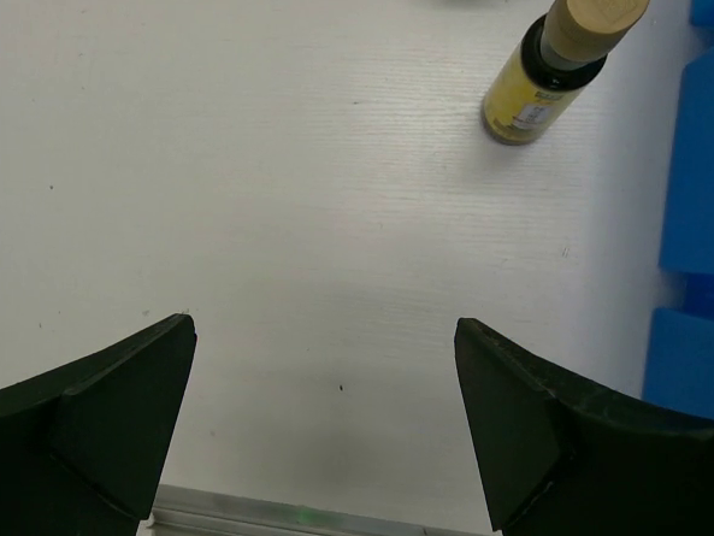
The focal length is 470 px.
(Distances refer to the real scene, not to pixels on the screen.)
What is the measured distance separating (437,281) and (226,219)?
157 mm

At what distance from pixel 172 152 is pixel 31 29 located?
0.149 meters

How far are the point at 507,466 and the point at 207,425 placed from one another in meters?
0.297

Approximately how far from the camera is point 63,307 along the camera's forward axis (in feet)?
1.179

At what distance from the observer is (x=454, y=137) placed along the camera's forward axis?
32.1 centimetres

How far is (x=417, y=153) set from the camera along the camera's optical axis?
0.324m

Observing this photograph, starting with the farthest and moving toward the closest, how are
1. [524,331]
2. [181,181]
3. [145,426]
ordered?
[181,181] → [524,331] → [145,426]

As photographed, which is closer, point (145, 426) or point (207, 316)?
point (145, 426)

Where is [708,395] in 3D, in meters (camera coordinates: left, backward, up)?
(-0.175, -0.239, -0.064)

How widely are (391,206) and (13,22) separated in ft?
1.061

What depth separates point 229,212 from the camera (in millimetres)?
340

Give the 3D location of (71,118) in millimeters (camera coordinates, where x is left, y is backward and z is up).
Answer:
(218, -351, 114)

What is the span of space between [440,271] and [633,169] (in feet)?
0.458

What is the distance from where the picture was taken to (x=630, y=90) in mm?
308

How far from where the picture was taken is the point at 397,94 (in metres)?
0.324

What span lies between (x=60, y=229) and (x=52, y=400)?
1.098 ft

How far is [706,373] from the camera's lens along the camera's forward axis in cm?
24.3

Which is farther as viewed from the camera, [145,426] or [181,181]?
[181,181]

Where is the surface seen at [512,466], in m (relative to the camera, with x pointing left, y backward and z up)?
(-0.033, -0.101, -0.042)

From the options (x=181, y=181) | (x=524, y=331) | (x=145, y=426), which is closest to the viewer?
(x=145, y=426)

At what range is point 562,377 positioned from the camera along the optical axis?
0.096m

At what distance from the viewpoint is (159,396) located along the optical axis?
121 mm
